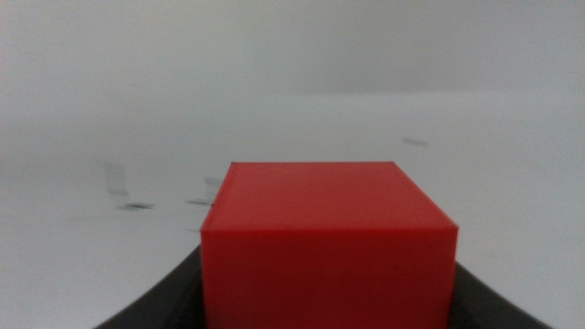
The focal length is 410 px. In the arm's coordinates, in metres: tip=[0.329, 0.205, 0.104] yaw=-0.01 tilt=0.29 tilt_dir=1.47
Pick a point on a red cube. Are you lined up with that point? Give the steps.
Red cube: at (328, 241)
Going straight down, the gripper lands at: (312, 278)
Gap right in the picture ≈ 0.001 m
Gap up in the picture ≈ 0.019 m
Picture right, in the arm's axes = (cos(yaw), sin(yaw)) = (cos(-0.01), sin(-0.01)) = (1.000, -0.010)
Picture up, in the arm's axes = (-sin(yaw), cos(yaw)) = (0.010, 1.000)
Move = gap right × picture right + gap up × picture up = 0.001 × (1.000, -0.010) + 0.019 × (0.010, 1.000) = (0.001, 0.019) m
Goal = tip + move = (0.329, 0.205) + (0.001, 0.019) = (0.330, 0.224) m
Length of the move = √(0.001² + 0.019²) = 0.019 m
Lined up (within 0.02 m)? 0.019 < 0.02, so yes
